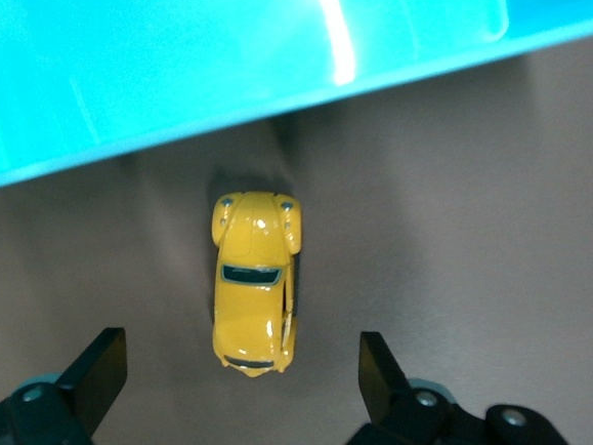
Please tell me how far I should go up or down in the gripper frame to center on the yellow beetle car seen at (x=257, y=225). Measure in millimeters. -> You'd move 47 mm up.
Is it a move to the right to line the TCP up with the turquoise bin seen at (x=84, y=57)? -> nope
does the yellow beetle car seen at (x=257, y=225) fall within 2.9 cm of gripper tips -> nope
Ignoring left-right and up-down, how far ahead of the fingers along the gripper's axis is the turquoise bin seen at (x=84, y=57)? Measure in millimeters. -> I'd say 63 mm.
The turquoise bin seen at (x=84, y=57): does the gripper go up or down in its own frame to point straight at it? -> You'd move up.
